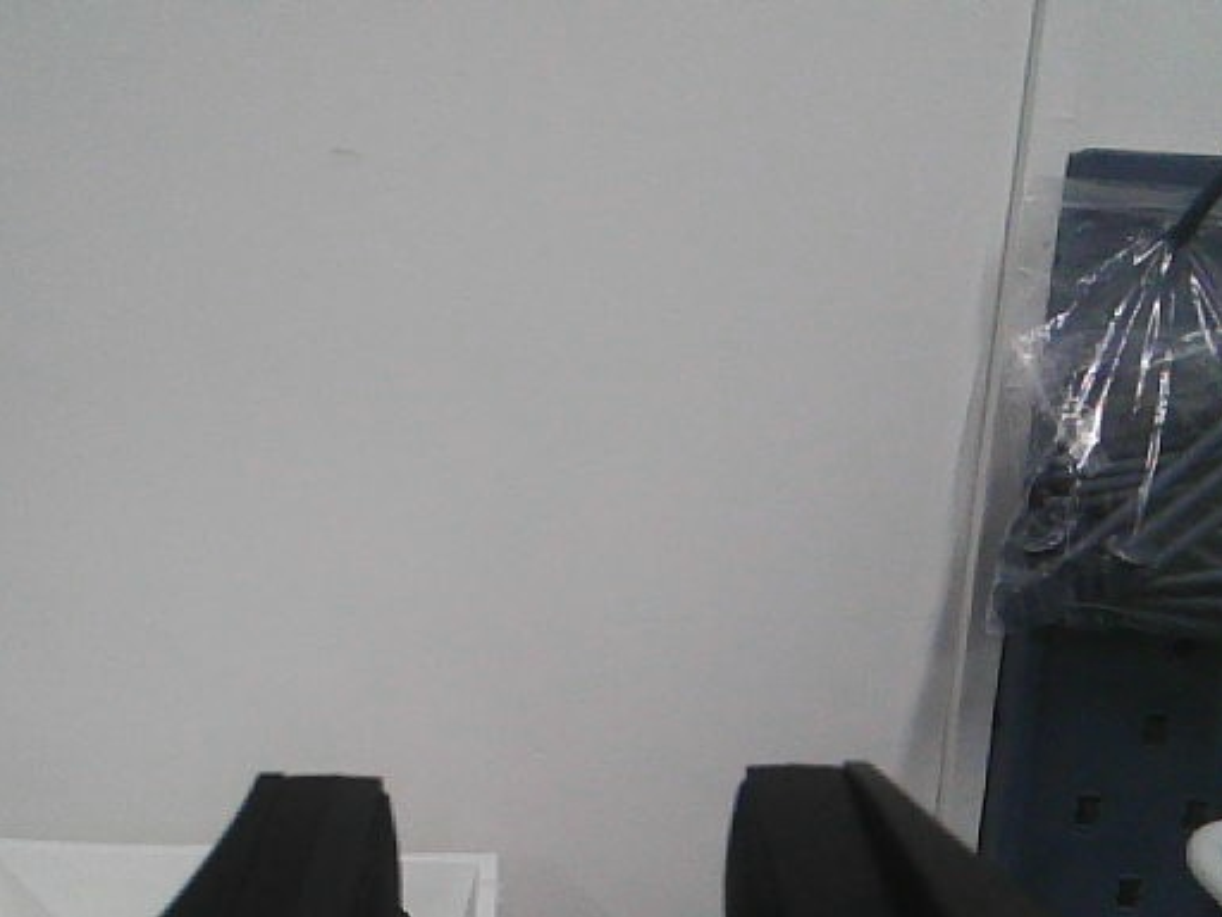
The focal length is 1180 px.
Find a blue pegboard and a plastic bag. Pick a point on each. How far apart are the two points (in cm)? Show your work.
Blue pegboard: pixel (1134, 739), depth ≈ 75.1 cm
Plastic bag: pixel (1173, 368), depth ≈ 67.4 cm
Offset across the image ≈ 22.2 cm
Depth offset = 75.1 - 67.4 = 7.7 cm
Straight-line distance = √(offset across the image² + depth offset²) = √(22.2² + 7.7²) = 23.5 cm
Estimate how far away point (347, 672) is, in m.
0.76
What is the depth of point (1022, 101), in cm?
70.4
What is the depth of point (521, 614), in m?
0.76
